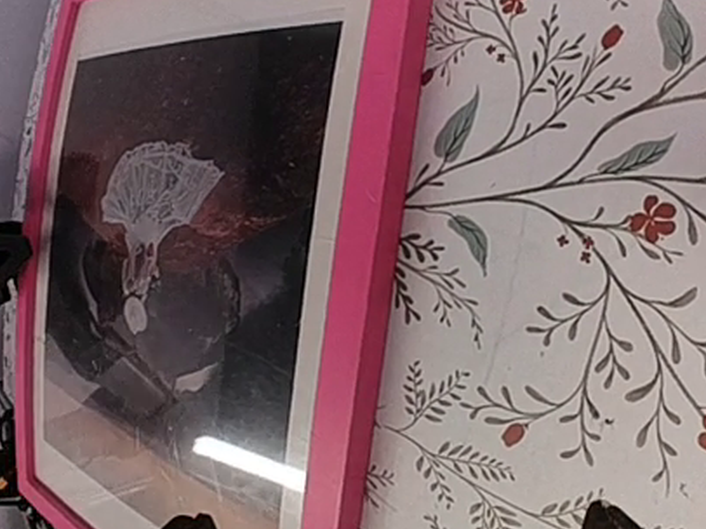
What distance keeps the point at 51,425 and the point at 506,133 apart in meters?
0.435

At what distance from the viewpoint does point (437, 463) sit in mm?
236

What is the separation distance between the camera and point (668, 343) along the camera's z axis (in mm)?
173

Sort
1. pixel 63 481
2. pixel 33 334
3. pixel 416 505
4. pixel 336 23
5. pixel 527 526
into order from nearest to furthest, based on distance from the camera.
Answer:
pixel 527 526
pixel 416 505
pixel 336 23
pixel 63 481
pixel 33 334

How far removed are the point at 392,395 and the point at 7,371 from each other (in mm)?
710

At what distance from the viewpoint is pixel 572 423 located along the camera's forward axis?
0.641ft

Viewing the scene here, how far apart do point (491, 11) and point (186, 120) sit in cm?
19.4

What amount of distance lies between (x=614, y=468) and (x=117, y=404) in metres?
0.319

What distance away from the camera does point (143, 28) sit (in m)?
0.383

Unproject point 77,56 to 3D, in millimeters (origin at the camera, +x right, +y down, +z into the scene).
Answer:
(-239, -175, 452)

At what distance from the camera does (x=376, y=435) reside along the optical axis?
25.9 cm

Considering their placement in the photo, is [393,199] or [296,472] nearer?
[393,199]

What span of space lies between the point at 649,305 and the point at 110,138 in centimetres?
36.7

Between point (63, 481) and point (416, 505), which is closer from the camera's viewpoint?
point (416, 505)

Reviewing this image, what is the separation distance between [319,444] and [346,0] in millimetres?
208

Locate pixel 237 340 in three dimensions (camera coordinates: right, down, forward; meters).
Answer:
(-0.060, 0.039, 0.302)

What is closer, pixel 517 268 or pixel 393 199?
pixel 517 268

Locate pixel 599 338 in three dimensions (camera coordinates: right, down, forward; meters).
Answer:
(0.084, 0.026, 0.191)

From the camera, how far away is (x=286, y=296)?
0.923 feet

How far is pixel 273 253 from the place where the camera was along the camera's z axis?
287 millimetres

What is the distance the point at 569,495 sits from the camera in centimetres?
19.4

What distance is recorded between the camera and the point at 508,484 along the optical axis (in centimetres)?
21.2

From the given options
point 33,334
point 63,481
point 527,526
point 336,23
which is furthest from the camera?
point 33,334
